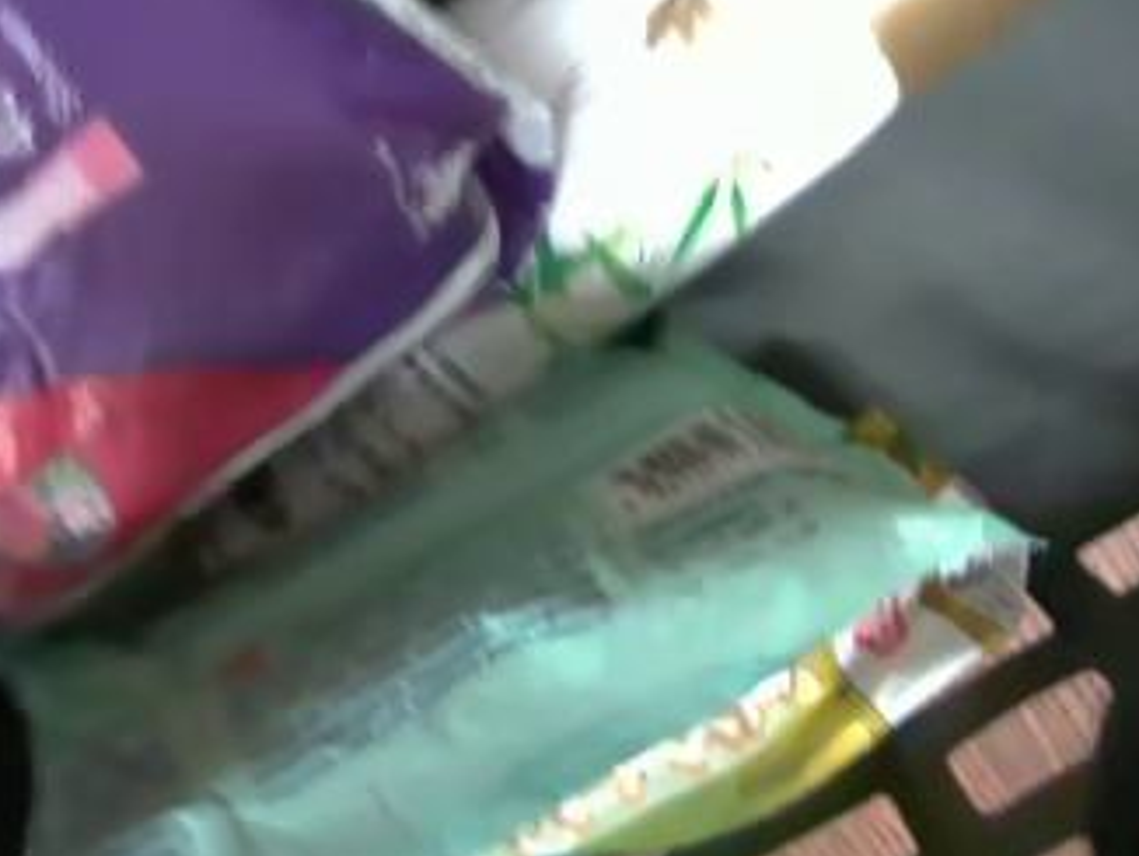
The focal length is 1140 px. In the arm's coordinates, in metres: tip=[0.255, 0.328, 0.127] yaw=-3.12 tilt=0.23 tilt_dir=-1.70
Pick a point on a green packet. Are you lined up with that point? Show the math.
Green packet: pixel (319, 735)
Where the gripper would land: (524, 608)
Error right in the picture ≈ -0.020 m
Error up in the picture ≈ -0.011 m
Picture right, in the arm's axes = (cos(yaw), sin(yaw)) = (cos(-3.12), sin(-3.12)) = (-1.000, -0.022)
Picture up, in the arm's axes = (-sin(yaw), cos(yaw)) = (0.022, -1.000)
Move = error right × picture right + error up × picture up = -0.020 × (-1.000, -0.022) + (-0.011) × (0.022, -1.000) = (0.020, 0.011) m
Goal = tip + move = (0.255, 0.328) + (0.020, 0.011) = (0.275, 0.339) m
Distance to move = √(0.020² + 0.011²) = 0.023 m
Lined up (within 0.02 m)? 0.023 ≥ 0.02, so no
